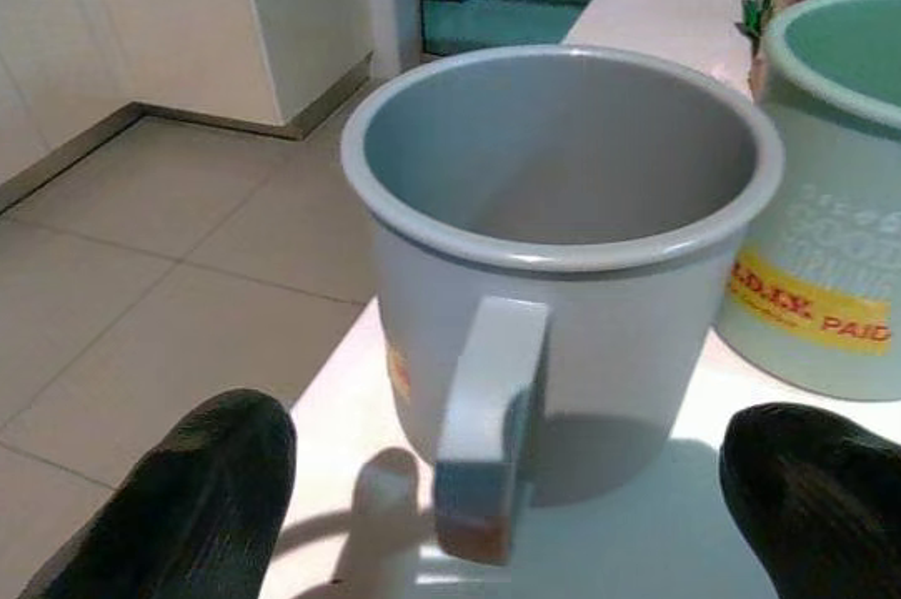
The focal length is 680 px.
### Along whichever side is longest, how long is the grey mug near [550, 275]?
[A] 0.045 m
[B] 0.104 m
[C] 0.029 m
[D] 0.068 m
B

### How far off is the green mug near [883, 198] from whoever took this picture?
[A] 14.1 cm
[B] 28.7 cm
A

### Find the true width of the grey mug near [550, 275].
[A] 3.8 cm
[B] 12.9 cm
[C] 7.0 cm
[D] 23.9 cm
C

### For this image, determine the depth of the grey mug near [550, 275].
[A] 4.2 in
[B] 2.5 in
A

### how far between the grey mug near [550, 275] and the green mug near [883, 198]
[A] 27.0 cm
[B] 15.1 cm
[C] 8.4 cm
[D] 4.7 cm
C

